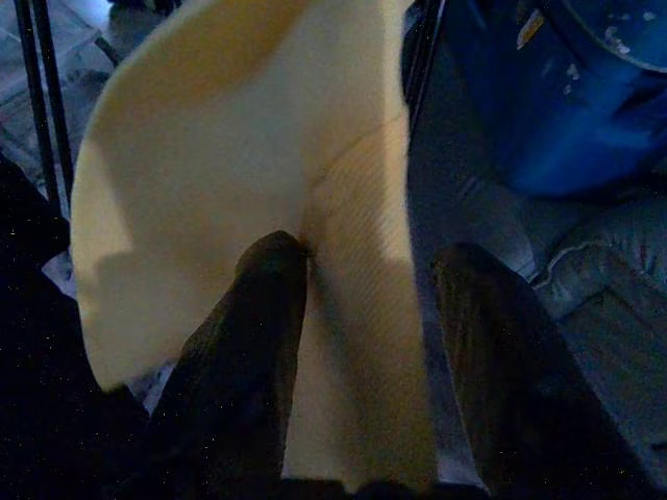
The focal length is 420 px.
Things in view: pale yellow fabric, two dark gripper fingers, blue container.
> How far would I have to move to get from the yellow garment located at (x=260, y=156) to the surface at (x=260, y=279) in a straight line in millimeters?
40
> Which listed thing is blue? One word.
Container
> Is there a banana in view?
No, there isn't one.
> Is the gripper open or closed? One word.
Open
